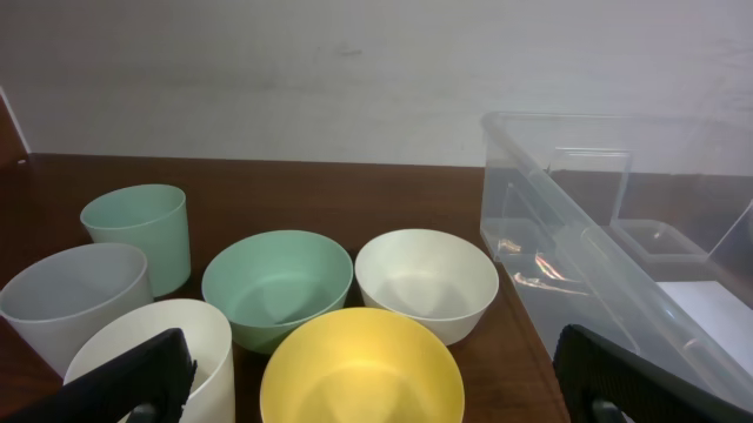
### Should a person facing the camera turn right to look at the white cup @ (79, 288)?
yes

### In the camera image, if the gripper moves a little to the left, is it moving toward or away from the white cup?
toward

